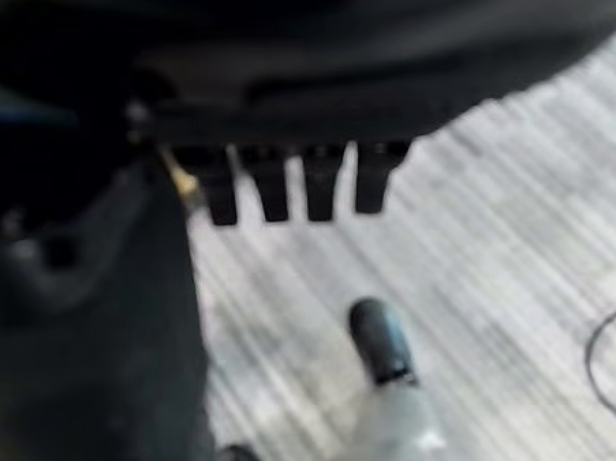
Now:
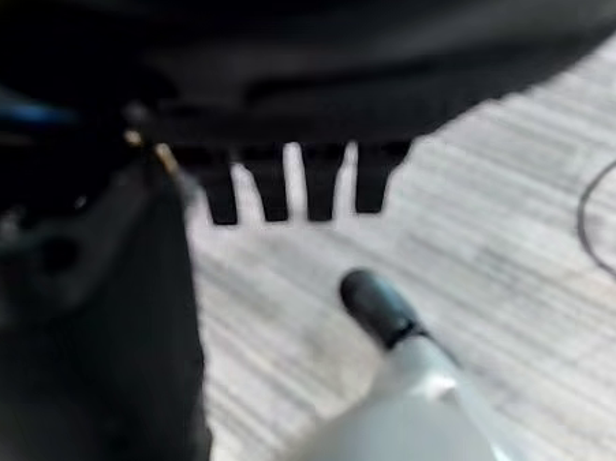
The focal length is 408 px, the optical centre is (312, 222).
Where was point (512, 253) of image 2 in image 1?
[519, 338]
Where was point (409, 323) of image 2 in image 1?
[404, 367]
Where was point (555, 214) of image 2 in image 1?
[571, 320]
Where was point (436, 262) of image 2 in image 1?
[447, 320]
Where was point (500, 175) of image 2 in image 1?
[536, 264]
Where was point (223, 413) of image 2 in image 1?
hidden
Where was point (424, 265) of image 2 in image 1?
[435, 318]
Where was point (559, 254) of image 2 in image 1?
[560, 356]
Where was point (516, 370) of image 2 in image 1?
[482, 442]
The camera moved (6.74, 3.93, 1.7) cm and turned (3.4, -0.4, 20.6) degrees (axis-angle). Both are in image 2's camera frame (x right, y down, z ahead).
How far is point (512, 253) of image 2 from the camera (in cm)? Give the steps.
Match in image 1: (519, 338)
Lens distortion: small
Without the rotation = (519, 338) rotated by (-3.4, 0.4, -20.6) degrees = (558, 282)
Disparity in x = 558 − 512 = 46 px
Pixels from centre = 558 − 312 = 246 px
Depth = (focal length × move right − pixels from centre × move ahead) / disparity = (408 × 6.74 − 246 × 1.7) / 46 = (2749.92 − 418.2) / 46 = 2331.72 / 46 = 50.7 cm
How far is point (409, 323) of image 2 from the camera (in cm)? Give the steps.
Match in image 1: (404, 367)
Lens distortion: small
Without the rotation = (404, 367) rotated by (-3.4, 0.4, -20.6) degrees = (459, 351)
Disparity in x = 459 − 409 = 50 px
Pixels from centre = 459 − 312 = 147 px
Depth = (focal length × move right − pixels from centre × move ahead) / disparity = (408 × 6.74 − 147 × 1.7) / 50 = (2749.92 − 249.9) / 50 = 2500.02 / 50 = 50.0 cm
